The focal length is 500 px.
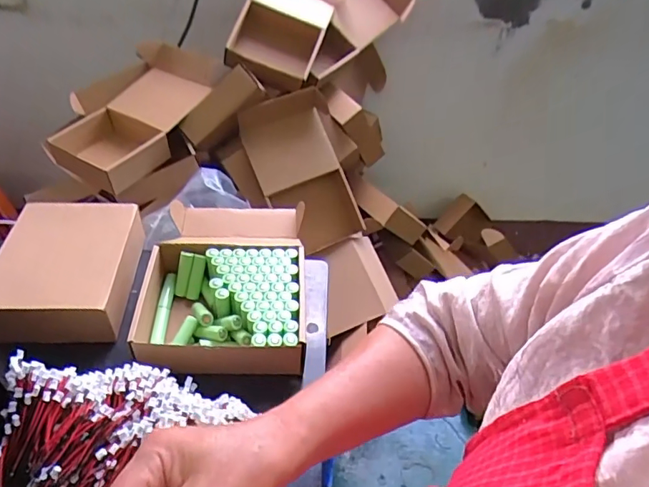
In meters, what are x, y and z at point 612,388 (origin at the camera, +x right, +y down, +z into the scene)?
(0.122, 0.062, 0.223)

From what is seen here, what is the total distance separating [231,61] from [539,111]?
0.734 meters

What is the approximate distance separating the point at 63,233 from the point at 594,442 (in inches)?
21.37

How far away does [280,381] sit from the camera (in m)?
0.487

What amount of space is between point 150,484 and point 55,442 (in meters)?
0.181

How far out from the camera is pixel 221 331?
482 mm

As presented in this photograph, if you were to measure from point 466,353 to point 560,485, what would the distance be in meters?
0.152

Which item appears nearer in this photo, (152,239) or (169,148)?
(152,239)

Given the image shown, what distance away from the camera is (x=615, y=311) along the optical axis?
0.785ft

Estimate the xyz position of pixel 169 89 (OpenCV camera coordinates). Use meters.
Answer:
(-0.346, -0.345, 1.099)

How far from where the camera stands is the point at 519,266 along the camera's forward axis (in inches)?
14.47

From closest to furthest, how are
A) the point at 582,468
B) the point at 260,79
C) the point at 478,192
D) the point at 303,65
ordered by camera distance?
1. the point at 582,468
2. the point at 260,79
3. the point at 303,65
4. the point at 478,192

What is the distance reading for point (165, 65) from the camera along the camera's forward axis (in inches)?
42.34

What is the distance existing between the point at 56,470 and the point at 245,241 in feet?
1.253

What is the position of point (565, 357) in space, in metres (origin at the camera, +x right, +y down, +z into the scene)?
(0.120, 0.057, 0.260)

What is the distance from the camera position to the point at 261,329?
18.37 inches

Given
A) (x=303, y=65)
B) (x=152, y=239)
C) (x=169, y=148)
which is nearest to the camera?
(x=152, y=239)

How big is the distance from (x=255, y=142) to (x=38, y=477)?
0.753 meters

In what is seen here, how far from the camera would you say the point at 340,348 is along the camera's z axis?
90.1 centimetres

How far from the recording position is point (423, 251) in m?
1.185

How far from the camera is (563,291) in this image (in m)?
0.284

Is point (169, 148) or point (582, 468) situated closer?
point (582, 468)

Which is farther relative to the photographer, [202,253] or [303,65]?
[303,65]
